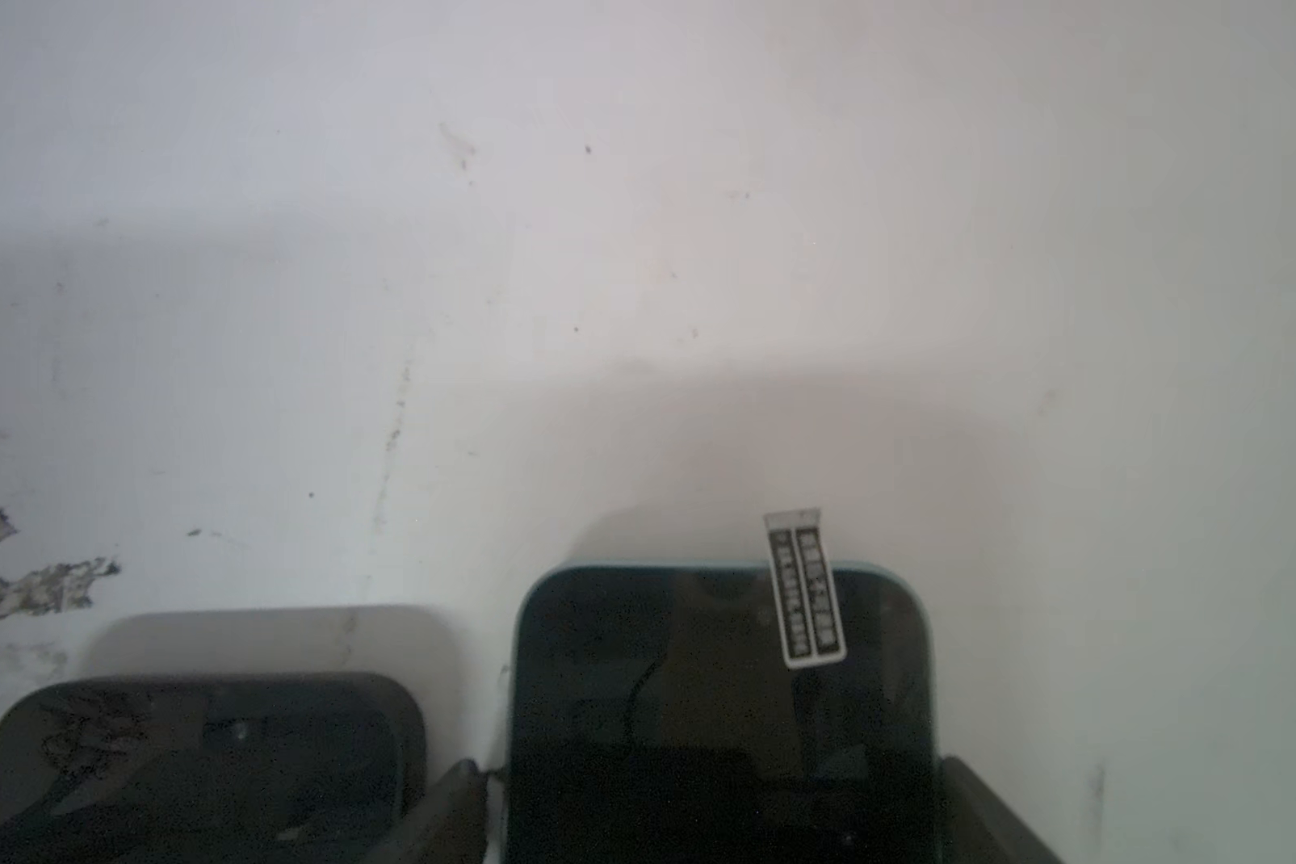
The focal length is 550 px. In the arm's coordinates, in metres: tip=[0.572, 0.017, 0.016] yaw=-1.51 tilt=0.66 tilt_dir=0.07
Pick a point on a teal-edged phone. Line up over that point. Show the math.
Teal-edged phone: pixel (694, 838)
Where the gripper would land: (704, 786)
Error right in the image: about -0.002 m
Error up in the image: about -0.005 m
Image right, in the arm's axes = (cos(yaw), sin(yaw)) = (cos(-1.51), sin(-1.51)) = (0.061, -0.998)
Image up, in the arm's axes = (-sin(yaw), cos(yaw)) = (0.998, 0.061)
Move = error right * image right + error up * image up = -0.002 * (0.061, -0.998) + (-0.005) * (0.998, 0.061) = (-0.005, 0.002) m
New position = tip + move = (0.572, 0.017) + (-0.005, 0.002) = (0.567, 0.019) m
Distance to move = sqrt((-0.005)^2 + 0.002^2) = 0.005 m
Already lined up (within 0.02 m)? 0.005 < 0.02, so yes
